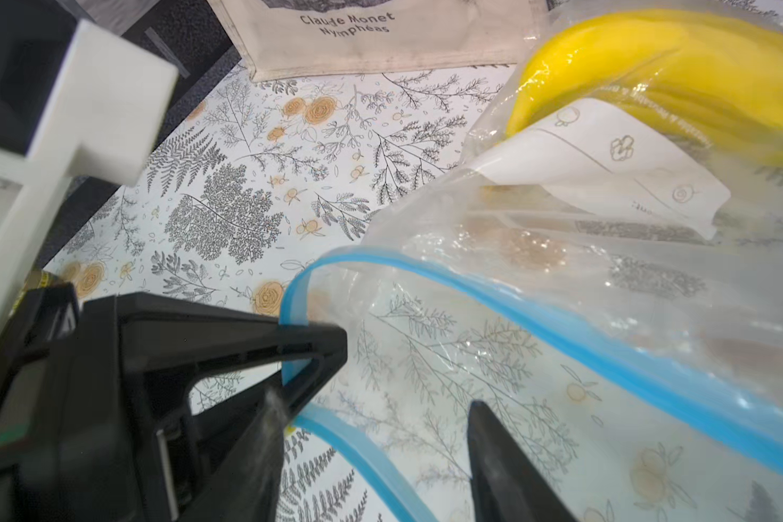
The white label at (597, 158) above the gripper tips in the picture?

yes

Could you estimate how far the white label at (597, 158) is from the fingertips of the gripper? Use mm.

155mm

